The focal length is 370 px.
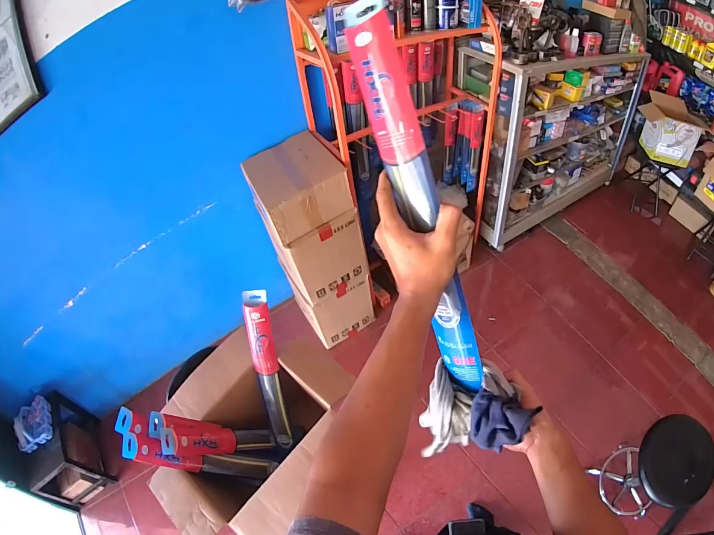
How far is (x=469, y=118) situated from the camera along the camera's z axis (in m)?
1.50

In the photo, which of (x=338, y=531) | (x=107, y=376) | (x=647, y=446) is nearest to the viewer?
(x=338, y=531)

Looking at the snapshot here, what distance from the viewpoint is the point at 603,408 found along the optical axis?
129.7 centimetres

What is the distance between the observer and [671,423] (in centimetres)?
79.3

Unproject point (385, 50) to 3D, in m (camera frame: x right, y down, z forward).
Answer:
(0.019, -0.241, 0.361)

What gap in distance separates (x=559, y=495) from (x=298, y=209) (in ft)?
3.48

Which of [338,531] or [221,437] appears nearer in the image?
[338,531]

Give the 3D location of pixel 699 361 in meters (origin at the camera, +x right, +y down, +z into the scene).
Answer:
(1.843, 0.508, 1.323)

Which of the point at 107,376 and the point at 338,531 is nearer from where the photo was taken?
the point at 338,531

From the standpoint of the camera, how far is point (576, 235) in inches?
81.71

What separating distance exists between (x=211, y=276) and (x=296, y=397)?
956mm

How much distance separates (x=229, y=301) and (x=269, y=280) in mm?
233

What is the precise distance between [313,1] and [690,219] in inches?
112.37

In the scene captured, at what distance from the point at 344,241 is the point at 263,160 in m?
0.44

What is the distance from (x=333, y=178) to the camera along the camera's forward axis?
1191 millimetres

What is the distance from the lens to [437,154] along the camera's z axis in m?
1.75

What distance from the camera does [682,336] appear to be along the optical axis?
1449 mm

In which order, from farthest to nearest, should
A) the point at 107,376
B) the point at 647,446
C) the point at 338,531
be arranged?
the point at 107,376 > the point at 647,446 > the point at 338,531

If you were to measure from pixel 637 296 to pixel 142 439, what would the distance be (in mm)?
2379

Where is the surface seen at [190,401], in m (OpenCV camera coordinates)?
(-0.461, 0.338, 0.875)

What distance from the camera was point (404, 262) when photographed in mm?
426

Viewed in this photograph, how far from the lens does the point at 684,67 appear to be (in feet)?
6.49
